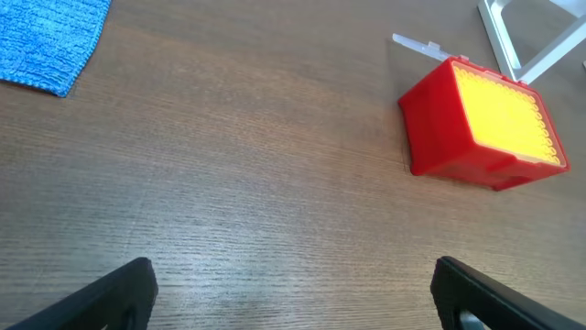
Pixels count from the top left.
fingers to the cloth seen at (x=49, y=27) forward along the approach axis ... 11.4 centimeters
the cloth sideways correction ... left by 14.9 centimeters
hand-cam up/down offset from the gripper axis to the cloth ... up by 7.0 centimeters
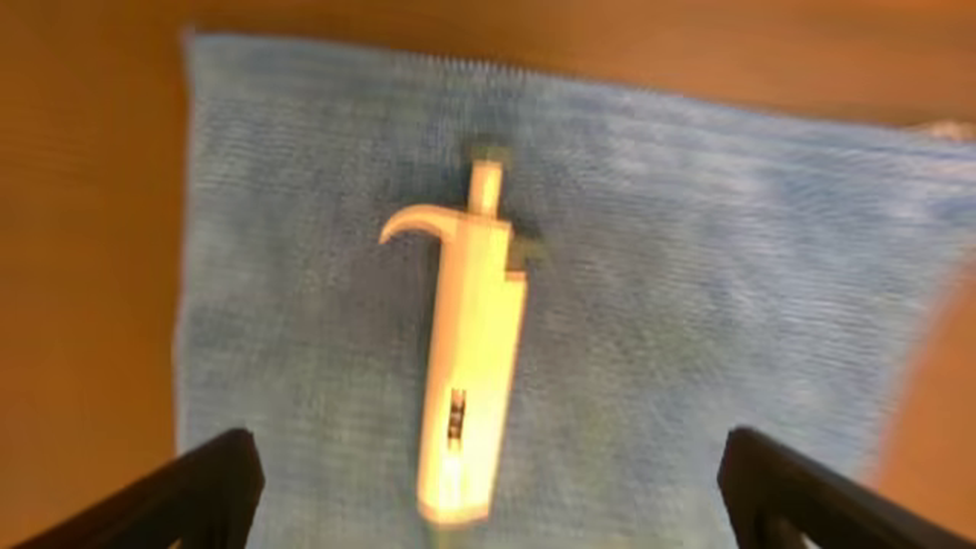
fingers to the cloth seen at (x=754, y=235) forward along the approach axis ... 11.8 centimeters
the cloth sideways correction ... right by 10.2 centimeters
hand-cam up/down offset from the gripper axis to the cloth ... up by 0.2 centimeters
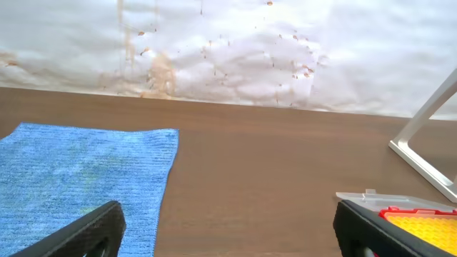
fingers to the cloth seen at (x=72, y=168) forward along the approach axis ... 19.8 centimeters
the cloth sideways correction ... left by 24.2 centimeters
